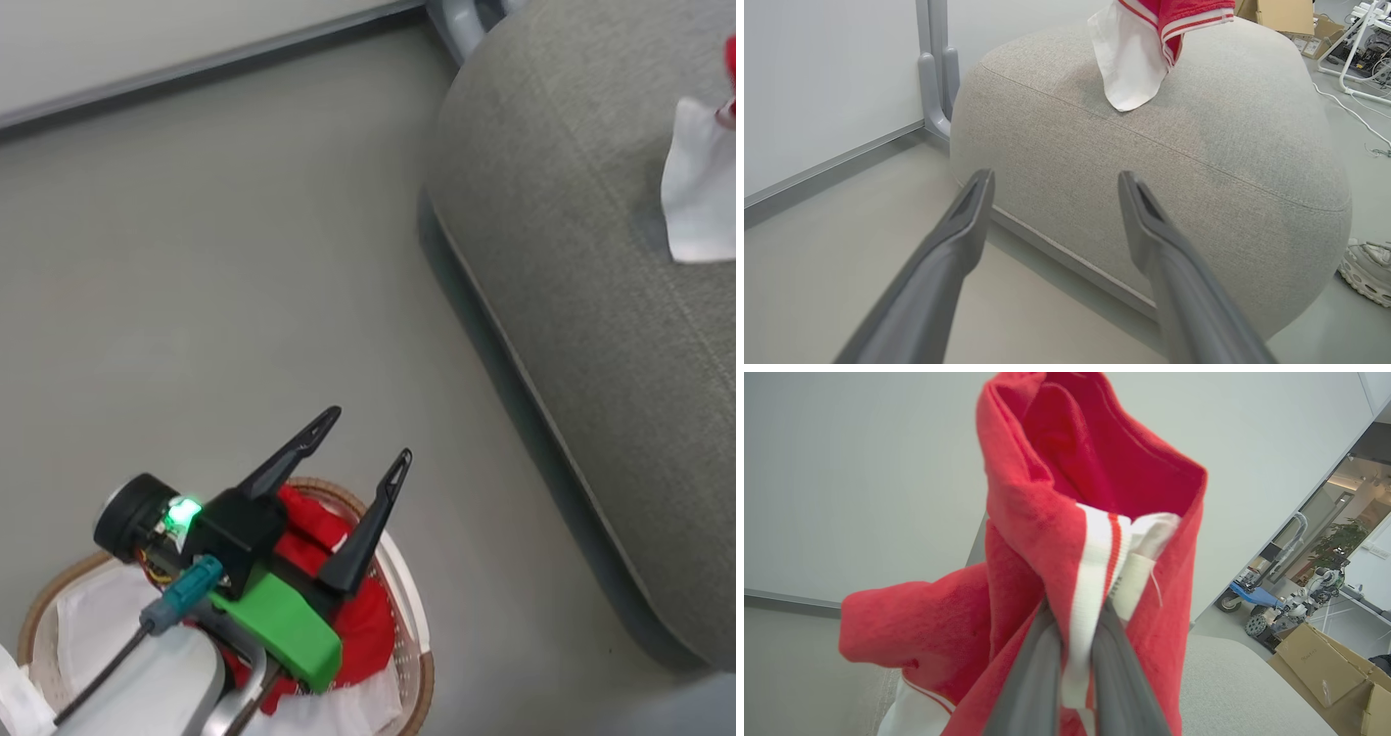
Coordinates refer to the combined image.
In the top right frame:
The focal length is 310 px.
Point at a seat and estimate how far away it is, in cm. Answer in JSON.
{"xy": [1180, 153], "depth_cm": 34.9}
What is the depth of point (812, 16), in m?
0.46
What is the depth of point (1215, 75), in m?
0.46
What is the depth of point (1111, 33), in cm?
35.1
